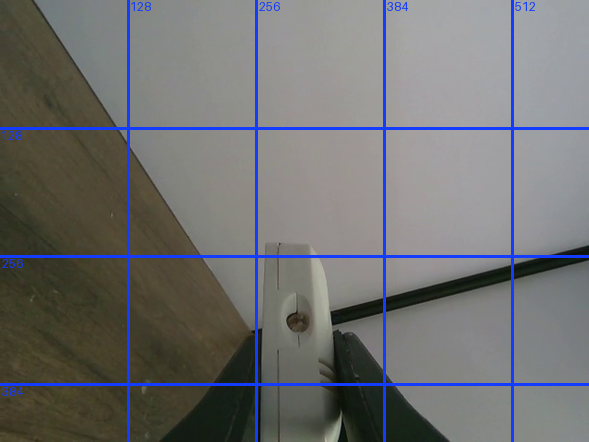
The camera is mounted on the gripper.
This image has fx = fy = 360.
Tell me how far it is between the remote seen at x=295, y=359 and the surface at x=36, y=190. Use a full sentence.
The distance separating the remote seen at x=295, y=359 and the surface at x=36, y=190 is roughly 31.6 cm.

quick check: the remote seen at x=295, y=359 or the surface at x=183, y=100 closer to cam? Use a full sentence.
The nearer to the camera, of the remote seen at x=295, y=359 and the surface at x=183, y=100, is the remote seen at x=295, y=359.

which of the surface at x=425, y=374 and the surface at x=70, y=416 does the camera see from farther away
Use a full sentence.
Depth comparison of the surface at x=425, y=374 and the surface at x=70, y=416: the farther is the surface at x=425, y=374.

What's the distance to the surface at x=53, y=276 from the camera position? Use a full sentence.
The depth at the surface at x=53, y=276 is 29.2 cm.

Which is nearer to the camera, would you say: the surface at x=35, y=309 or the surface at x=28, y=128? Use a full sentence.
In this photo, of the surface at x=35, y=309 and the surface at x=28, y=128, the one closer to the camera is the surface at x=35, y=309.

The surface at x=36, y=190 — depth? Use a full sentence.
The surface at x=36, y=190 lies at roughly 29.9 cm from the camera.

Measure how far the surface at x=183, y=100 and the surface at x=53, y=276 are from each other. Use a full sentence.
Measured in 3D, the distance from the surface at x=183, y=100 to the surface at x=53, y=276 is 31.1 cm.

